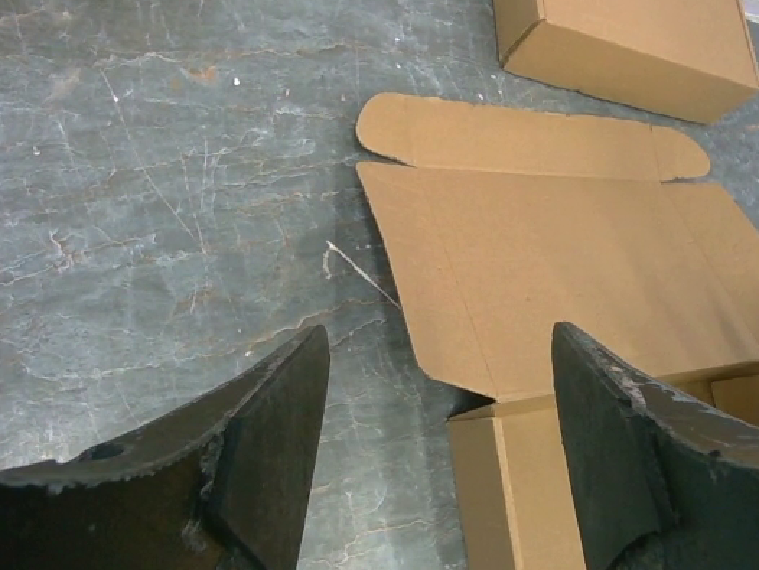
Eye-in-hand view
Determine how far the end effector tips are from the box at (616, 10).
about 0.419 m

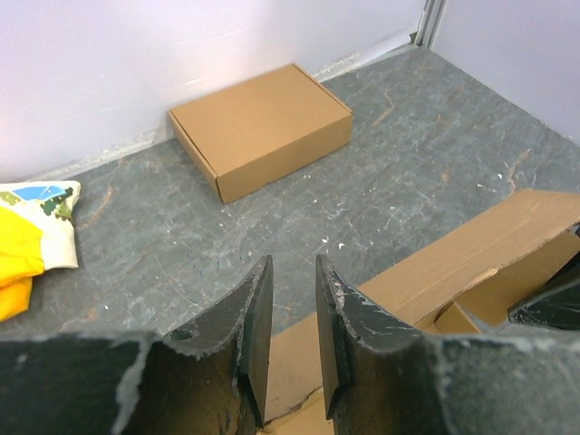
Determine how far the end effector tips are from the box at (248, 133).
about 0.450 m

